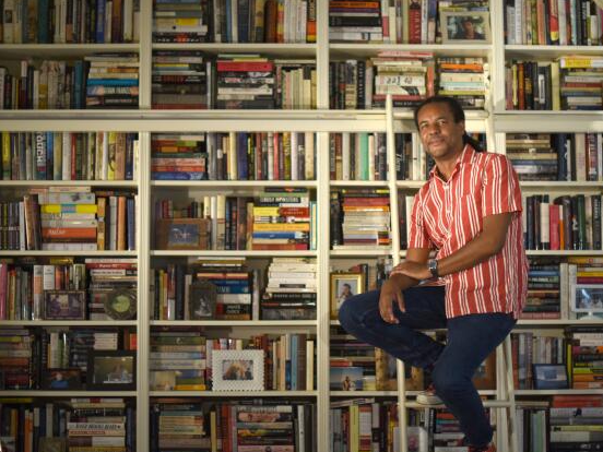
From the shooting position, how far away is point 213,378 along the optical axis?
4.29m

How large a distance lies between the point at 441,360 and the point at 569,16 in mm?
1981

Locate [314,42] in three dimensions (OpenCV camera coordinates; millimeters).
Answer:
(60, -886, 4457)

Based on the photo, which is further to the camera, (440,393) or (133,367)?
(133,367)

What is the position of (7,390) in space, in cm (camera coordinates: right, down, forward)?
(-135, 76, 425)

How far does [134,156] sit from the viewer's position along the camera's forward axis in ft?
14.3

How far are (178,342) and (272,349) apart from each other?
44 centimetres

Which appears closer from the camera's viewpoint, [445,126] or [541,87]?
[445,126]

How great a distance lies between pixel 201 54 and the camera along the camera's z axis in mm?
4470

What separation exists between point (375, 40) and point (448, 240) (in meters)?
1.23

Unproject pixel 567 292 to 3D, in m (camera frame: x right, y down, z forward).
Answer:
(1.25, 0.31, 4.39)

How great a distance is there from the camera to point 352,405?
4309 millimetres

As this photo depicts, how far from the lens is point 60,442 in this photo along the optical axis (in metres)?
4.26

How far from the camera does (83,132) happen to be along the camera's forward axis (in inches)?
172

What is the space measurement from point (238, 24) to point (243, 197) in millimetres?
836

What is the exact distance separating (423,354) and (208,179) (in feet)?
4.51

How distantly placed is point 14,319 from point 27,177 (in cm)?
67

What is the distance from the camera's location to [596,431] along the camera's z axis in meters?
4.32

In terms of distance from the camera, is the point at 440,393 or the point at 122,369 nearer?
the point at 440,393

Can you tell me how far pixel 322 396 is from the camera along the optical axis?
4.25 m

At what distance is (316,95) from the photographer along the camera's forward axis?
4.45 meters
